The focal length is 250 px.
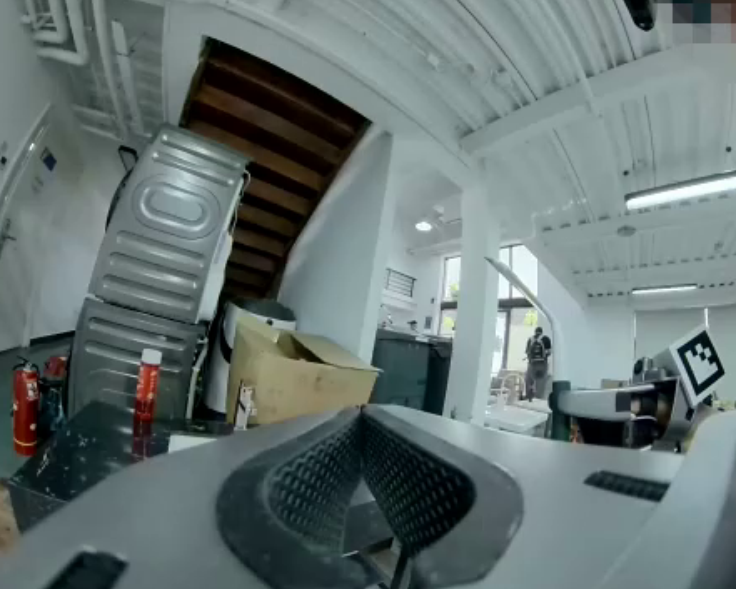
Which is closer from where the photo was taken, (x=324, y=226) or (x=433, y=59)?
(x=433, y=59)

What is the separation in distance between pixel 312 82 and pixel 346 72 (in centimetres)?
22.9

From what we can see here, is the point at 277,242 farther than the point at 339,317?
Yes

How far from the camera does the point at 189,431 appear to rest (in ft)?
2.035

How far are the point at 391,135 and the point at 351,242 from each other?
0.867 m

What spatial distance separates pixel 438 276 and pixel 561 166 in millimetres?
4130

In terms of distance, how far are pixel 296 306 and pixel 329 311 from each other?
0.707 m

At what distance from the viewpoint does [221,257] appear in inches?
44.36

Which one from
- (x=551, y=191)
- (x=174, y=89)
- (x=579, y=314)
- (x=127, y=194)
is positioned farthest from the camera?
(x=579, y=314)

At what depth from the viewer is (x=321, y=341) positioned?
142.7 cm

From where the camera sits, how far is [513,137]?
60.17 inches

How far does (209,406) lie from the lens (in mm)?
1470

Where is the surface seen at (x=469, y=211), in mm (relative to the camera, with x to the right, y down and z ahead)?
(882, -715, 2038)

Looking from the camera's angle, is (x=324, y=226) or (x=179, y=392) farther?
(x=324, y=226)

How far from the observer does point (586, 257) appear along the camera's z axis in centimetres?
348.0

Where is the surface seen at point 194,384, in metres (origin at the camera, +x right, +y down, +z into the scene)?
(-0.740, 0.394, 0.915)

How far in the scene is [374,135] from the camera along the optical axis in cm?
182.0

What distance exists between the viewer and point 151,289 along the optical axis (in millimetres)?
827

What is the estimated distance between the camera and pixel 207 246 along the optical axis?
0.976 metres

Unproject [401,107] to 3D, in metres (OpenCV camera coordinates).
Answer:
(0.227, -1.202, 1.392)

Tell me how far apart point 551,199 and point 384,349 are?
2.462 m

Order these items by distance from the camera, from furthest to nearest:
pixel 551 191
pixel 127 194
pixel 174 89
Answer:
pixel 551 191
pixel 174 89
pixel 127 194

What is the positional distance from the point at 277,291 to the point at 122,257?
206.9 cm
